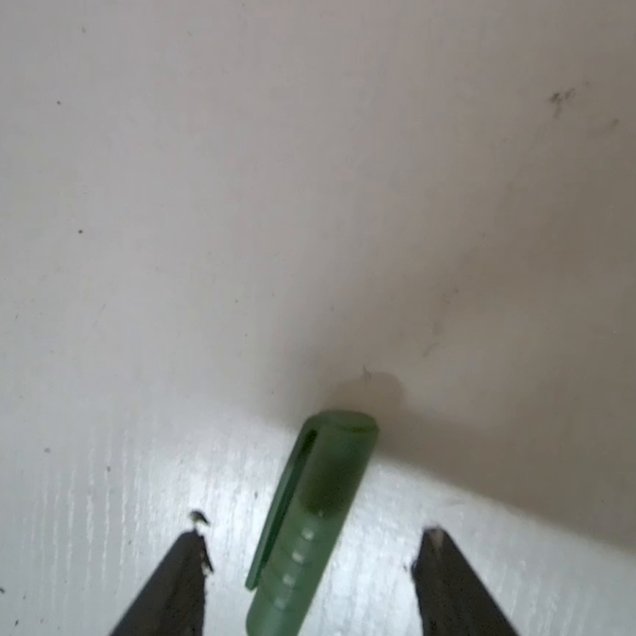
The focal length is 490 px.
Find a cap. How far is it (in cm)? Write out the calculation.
Pixel: (311, 529)
Edges: (267, 514), (336, 542)
Span in the image = sqrt((336 - 267)^2 + (542 - 514)^2) = 74 px
Physical span: about 1.8 cm
Distance from the camera = focal length * physical span / span in the image = 490 * 1.8 / 74 = 11.9 cm
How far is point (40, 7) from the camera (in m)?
0.13
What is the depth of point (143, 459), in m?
0.13
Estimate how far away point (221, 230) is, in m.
0.12
